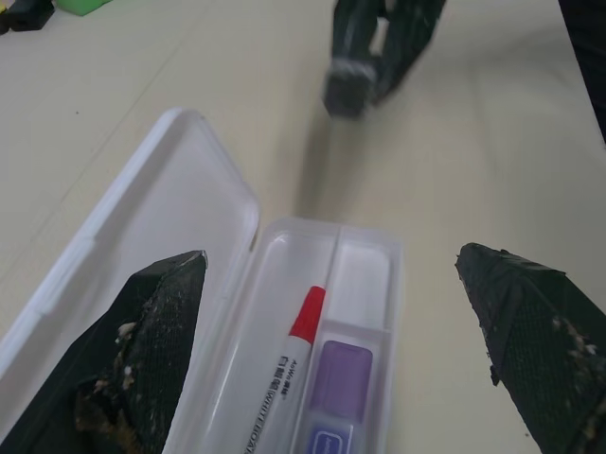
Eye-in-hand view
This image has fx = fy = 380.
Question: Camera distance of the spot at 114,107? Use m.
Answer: Roughly 0.349 meters.

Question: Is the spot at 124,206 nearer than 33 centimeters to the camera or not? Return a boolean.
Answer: True

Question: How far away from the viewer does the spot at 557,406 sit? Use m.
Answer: 0.065 meters.

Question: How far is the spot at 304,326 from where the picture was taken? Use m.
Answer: Looks like 0.197 meters.

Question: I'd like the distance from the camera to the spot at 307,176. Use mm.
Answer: 268 millimeters from the camera.

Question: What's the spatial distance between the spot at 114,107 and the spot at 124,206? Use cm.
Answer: Somewhere around 25.9 centimeters.

